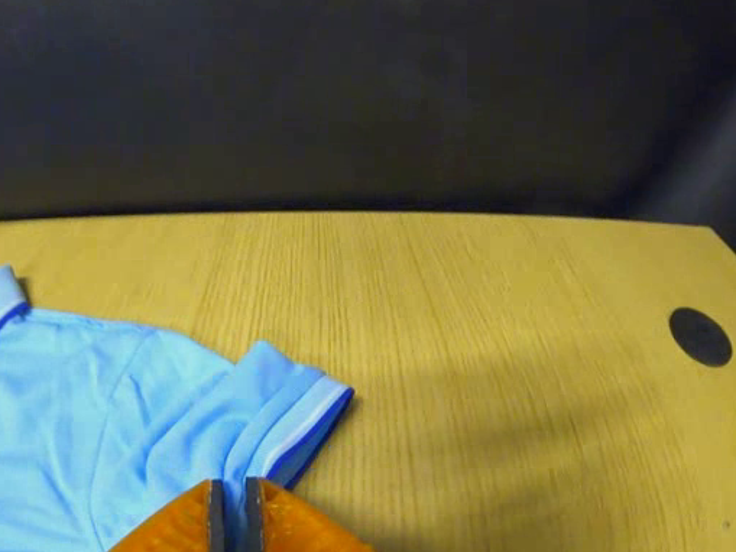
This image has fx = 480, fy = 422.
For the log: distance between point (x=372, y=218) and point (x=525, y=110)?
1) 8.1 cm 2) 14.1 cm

2

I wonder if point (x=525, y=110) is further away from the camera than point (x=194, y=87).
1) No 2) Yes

2

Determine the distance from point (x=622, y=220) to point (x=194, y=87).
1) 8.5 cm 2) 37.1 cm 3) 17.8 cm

2

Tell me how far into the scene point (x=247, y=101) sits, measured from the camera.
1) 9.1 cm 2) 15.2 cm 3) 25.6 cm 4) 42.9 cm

3

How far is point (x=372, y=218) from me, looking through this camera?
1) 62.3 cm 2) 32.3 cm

2

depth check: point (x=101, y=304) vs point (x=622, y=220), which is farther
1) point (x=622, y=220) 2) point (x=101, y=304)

1

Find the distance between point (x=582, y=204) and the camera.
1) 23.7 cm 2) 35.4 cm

2

